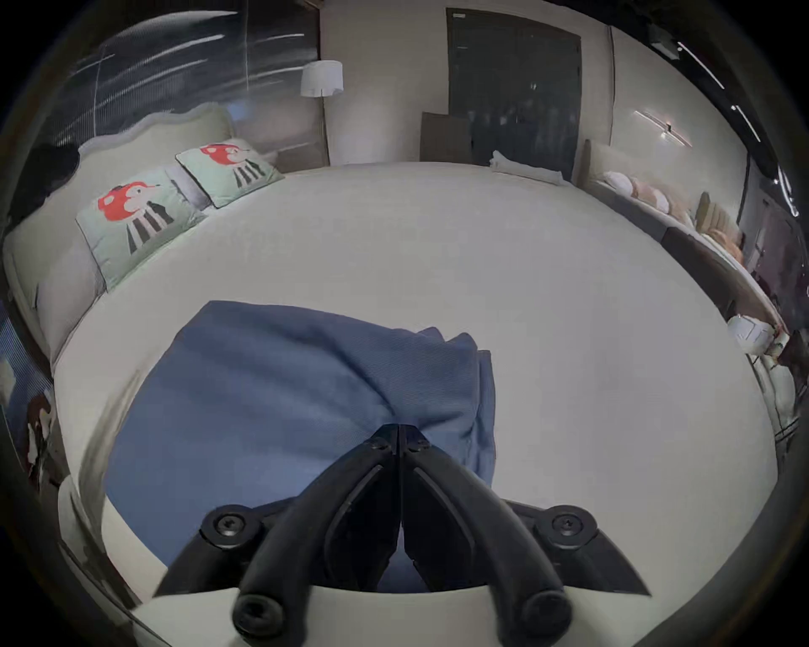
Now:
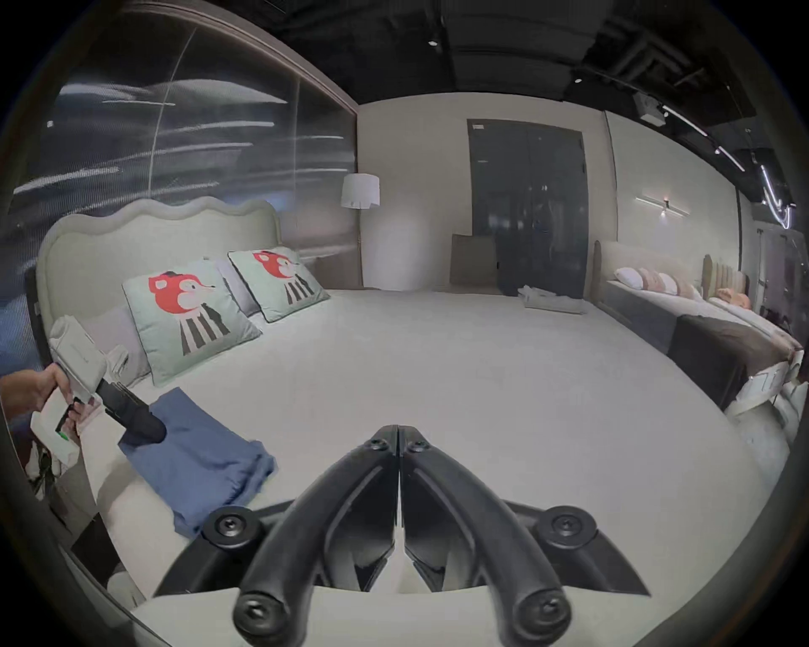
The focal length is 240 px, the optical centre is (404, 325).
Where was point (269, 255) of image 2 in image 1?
[217, 146]
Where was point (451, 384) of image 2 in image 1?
[382, 212]
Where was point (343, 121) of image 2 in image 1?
[304, 20]
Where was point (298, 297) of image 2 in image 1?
[248, 180]
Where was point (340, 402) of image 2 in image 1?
[258, 239]
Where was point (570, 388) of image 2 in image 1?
[532, 225]
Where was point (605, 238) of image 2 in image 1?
[596, 139]
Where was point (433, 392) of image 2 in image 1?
[359, 218]
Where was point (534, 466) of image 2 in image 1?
[469, 278]
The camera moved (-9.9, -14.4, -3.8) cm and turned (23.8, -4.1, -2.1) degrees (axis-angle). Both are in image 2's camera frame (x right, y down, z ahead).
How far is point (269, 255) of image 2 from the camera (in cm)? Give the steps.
In image 1: (217, 146)
Lens distortion: too large to triangulate
Depth by eye ≈ 101.1 cm
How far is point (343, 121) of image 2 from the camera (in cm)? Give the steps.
In image 1: (304, 20)
Lens distortion: too large to triangulate
Depth by eye ≈ 211.2 cm
